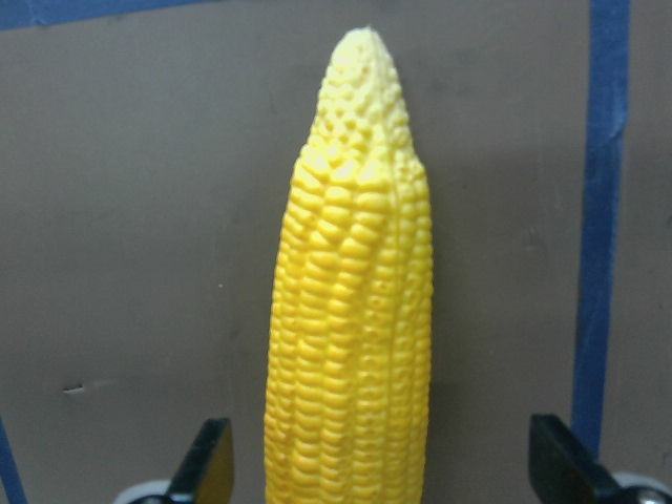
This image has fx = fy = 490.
Input: The corn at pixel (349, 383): lateral and vertical shift needed to align the TCP in centimetres?
Output: 1.0 centimeters to the left / 2.8 centimeters up
Input: Depth reading at the corn in centimetres?
Output: 12.5 centimeters
